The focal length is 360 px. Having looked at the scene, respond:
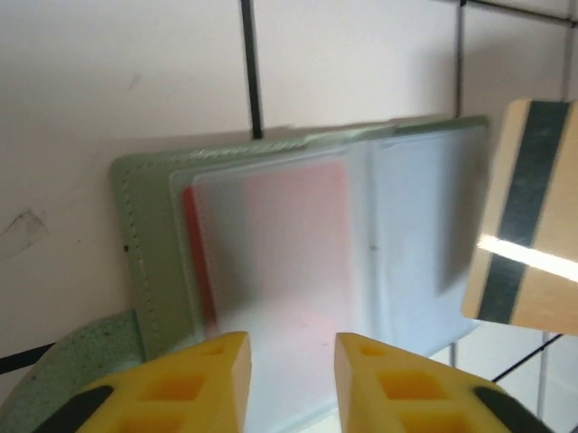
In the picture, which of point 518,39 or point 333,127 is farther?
point 518,39

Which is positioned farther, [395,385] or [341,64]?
[341,64]

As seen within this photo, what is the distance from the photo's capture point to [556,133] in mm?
118

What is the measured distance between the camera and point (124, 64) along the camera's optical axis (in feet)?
0.288

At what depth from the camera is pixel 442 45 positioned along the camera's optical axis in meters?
0.146

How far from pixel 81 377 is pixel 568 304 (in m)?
0.164

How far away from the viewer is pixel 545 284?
132 millimetres

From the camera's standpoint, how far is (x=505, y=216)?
0.427 feet

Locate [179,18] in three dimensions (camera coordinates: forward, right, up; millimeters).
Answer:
(93, -28, 53)

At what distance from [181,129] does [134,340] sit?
0.194ft

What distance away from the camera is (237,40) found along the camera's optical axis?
0.102 meters

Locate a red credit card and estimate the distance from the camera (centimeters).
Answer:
(197, 262), 10.0 centimeters

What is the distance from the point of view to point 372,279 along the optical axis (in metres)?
0.137

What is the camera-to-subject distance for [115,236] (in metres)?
0.092

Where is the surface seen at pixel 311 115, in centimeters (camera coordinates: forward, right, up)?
(11.8, 0.8, 3.4)

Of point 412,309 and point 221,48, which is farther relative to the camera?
point 412,309

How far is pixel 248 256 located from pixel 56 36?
73 millimetres

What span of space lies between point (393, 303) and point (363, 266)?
0.99 inches
